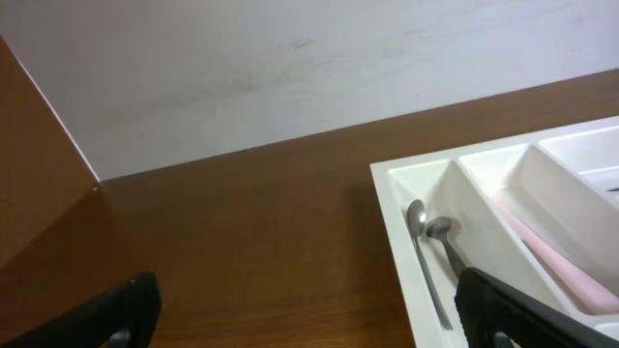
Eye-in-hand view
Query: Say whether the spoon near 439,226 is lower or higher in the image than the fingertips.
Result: higher
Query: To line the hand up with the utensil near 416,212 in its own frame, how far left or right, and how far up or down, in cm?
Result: 11.0 cm to the right / 10.7 cm down
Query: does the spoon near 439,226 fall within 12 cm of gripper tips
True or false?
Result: false
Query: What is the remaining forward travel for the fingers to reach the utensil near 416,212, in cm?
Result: 20.6 cm
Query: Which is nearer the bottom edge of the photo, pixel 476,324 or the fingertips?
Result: pixel 476,324
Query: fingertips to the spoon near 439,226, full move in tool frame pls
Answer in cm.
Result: 13.2 cm to the right / 11.6 cm down / 19.4 cm forward
